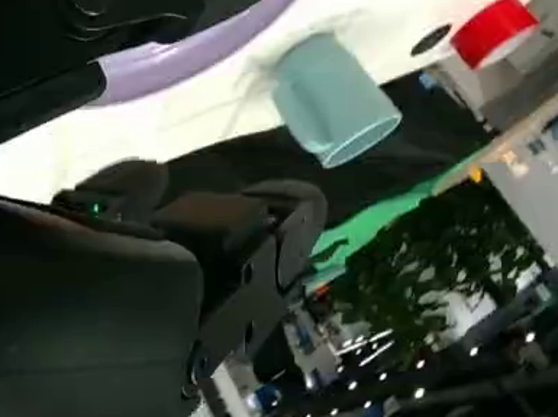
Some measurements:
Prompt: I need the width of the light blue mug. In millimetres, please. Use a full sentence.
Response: The physical width of the light blue mug comes out to 82 mm.

